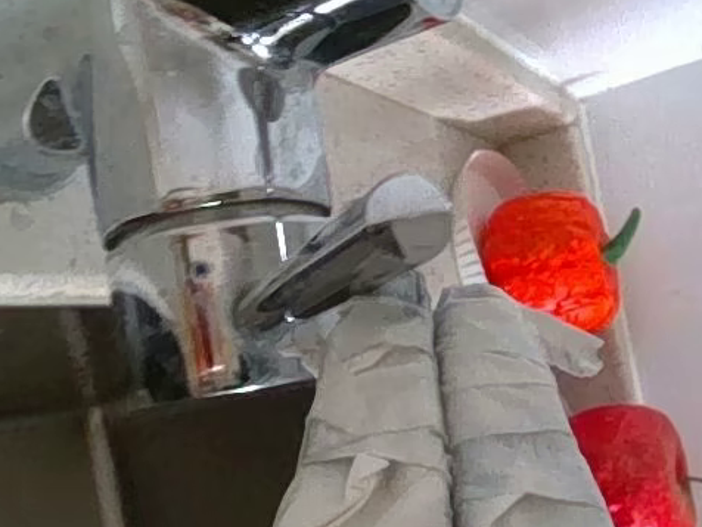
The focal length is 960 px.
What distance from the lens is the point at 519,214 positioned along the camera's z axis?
483mm

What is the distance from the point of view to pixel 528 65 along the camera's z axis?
0.485 m

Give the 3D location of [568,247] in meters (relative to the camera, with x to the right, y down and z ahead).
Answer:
(0.106, -0.007, 0.468)

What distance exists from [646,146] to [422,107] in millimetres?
152

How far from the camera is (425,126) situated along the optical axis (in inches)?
18.43

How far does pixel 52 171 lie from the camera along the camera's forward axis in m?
0.222

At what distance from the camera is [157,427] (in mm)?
520

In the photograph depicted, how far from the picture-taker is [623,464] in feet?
1.438

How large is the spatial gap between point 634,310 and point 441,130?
0.153 meters

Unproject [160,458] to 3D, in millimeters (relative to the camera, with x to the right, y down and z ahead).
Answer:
(-103, 106, 515)

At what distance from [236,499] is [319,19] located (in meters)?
0.355

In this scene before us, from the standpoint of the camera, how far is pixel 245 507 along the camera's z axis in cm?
49.0

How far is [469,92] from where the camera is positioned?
0.465 m

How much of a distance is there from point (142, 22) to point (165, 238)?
43 millimetres

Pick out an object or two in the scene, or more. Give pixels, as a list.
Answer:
- tap lever (357, 245)
